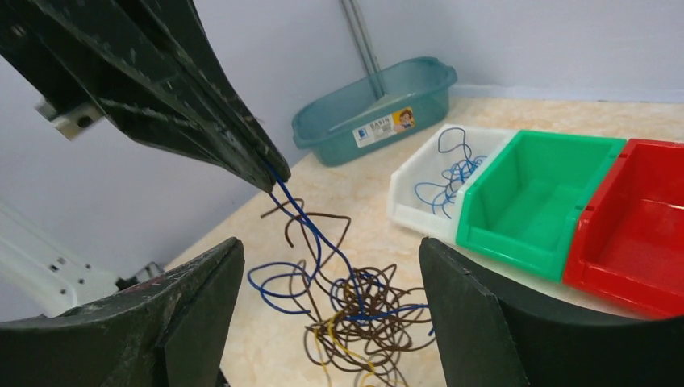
- end effector lateral offset to the shallow white plastic bin @ x=435, y=167: Right 15.1cm.
- end effector approach offset of the shallow white plastic bin @ x=435, y=167: 30.6cm.
- the red plastic bin @ x=625, y=258 lateral side vs the fingertips: Right.
